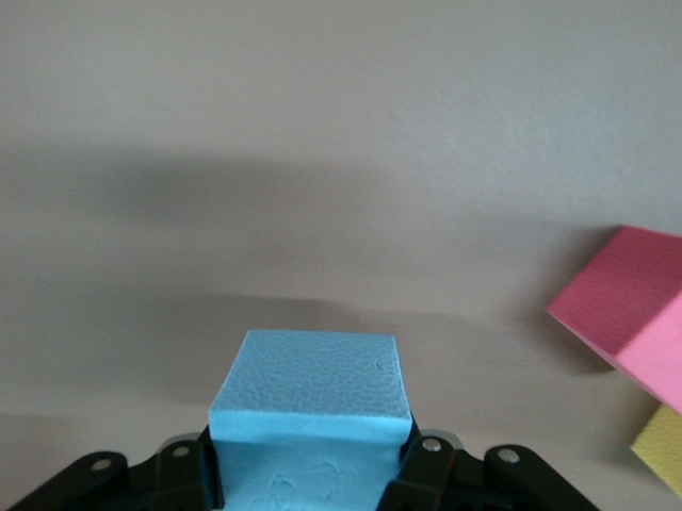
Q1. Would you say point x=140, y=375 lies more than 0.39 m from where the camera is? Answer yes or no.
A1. no

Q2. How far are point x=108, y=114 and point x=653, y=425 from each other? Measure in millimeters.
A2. Just about 339 mm.

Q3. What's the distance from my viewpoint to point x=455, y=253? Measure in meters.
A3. 0.216 m from the camera.

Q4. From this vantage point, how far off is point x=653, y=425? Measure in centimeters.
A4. Depth: 23.3 cm.

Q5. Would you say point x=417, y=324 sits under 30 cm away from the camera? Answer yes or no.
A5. yes

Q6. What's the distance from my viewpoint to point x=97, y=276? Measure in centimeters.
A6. Approximately 22.1 cm.

